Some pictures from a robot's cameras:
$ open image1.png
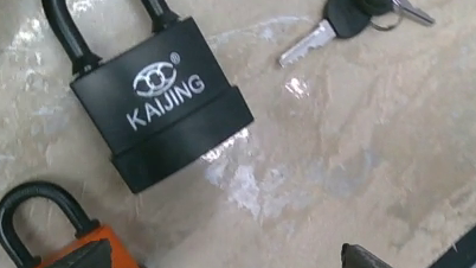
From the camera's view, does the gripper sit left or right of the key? left
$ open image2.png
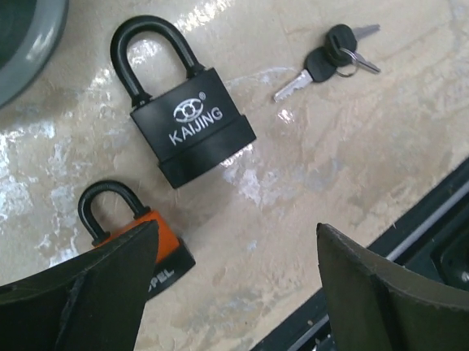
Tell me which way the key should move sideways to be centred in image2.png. left
